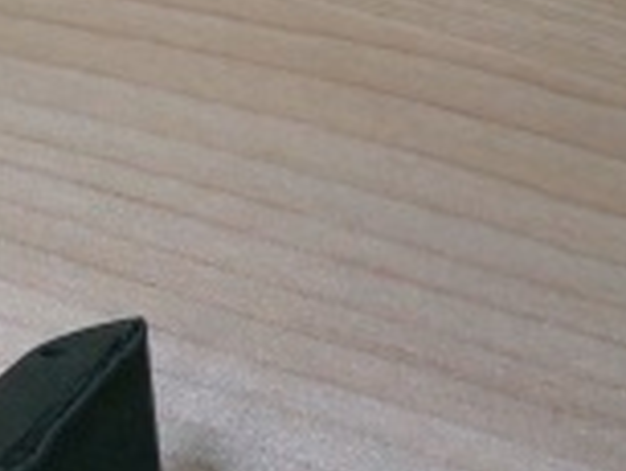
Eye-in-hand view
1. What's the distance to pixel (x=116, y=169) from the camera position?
Approximately 13.5 cm.
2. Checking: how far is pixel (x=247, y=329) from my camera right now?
Approximately 12.0 cm.
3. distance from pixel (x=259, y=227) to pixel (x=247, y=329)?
Approximately 1.6 cm.
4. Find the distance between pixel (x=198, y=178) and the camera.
Approximately 13.3 cm.
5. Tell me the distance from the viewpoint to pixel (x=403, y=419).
Approximately 11.1 cm.
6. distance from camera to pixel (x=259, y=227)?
Approximately 12.8 cm.
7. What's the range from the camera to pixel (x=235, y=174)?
Approximately 13.3 cm.
